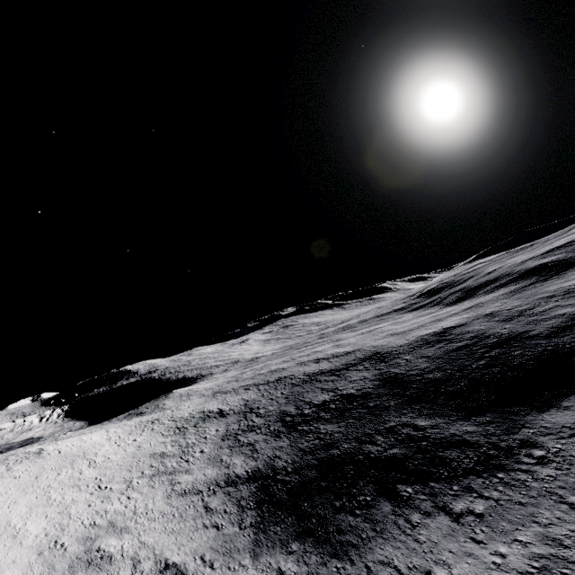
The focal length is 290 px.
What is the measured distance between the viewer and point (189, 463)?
50.0 metres

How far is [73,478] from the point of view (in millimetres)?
47625

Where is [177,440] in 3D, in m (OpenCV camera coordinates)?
(-22.84, 31.79, 59.66)

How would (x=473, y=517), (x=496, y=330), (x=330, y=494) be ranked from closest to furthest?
(x=473, y=517), (x=330, y=494), (x=496, y=330)

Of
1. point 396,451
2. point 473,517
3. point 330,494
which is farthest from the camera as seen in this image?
point 396,451

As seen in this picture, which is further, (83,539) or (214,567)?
(83,539)

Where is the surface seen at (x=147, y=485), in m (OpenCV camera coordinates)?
(-21.76, 30.86, 44.78)

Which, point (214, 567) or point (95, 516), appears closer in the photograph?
point (214, 567)

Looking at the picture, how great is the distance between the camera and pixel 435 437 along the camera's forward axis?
36062mm

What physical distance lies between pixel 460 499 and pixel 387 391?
88.1 feet

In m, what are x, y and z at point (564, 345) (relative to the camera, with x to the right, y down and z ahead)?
(38.89, 8.13, 40.34)

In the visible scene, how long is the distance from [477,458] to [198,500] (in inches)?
1403

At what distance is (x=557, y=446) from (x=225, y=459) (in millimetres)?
44210

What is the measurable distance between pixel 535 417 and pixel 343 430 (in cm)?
2492

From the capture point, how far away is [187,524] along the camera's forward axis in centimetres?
3591

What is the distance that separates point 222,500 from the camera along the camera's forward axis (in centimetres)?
3909

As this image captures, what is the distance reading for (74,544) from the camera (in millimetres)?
34094

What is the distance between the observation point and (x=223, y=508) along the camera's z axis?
37625 mm

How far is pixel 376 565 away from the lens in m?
23.8

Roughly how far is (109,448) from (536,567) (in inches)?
2667

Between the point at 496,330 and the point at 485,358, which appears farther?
the point at 496,330

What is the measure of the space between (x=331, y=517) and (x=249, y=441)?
2498 centimetres

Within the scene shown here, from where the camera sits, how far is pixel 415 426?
3981cm
